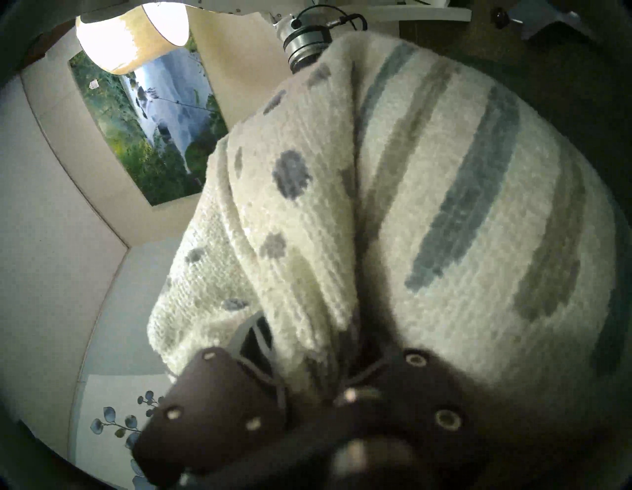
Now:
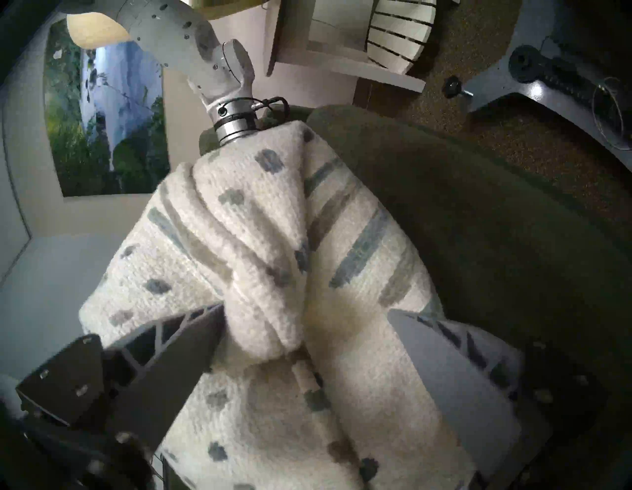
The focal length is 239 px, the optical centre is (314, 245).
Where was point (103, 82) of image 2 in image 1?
[153, 97]
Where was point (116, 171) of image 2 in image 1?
[193, 173]
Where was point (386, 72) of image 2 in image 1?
[429, 9]
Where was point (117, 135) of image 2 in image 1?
[183, 141]
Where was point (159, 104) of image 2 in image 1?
[212, 101]
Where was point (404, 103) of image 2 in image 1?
[455, 36]
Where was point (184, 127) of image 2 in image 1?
[241, 116]
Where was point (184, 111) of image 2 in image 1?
[237, 101]
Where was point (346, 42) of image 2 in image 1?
out of view
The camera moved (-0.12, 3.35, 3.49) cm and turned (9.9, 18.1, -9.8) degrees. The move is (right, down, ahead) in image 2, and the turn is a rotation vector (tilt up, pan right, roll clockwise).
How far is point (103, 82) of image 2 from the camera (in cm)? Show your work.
Match in image 1: (153, 97)
Lens distortion: too large to triangulate
Estimated depth ≈ 101.4 cm
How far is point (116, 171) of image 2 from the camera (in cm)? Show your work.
Match in image 1: (193, 173)
Lens distortion: too large to triangulate
Estimated depth ≈ 133.4 cm
